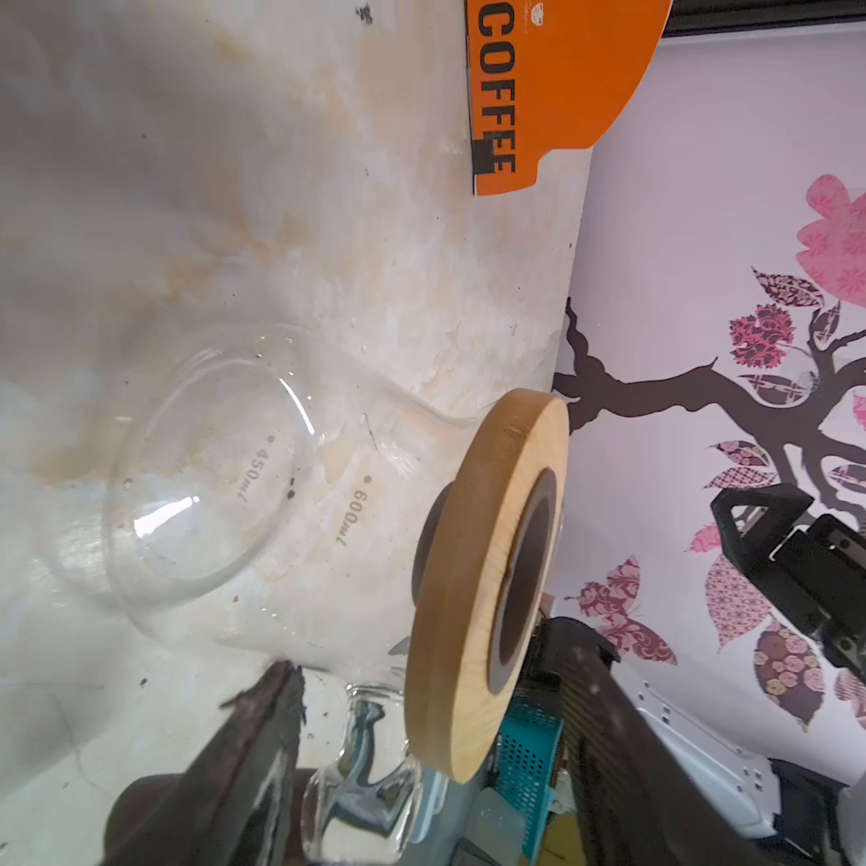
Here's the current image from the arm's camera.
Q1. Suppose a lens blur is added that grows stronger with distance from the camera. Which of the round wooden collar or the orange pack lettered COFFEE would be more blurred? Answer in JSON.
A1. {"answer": "the orange pack lettered COFFEE"}

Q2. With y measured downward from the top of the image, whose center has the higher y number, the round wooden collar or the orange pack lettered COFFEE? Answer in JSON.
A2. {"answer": "the round wooden collar"}

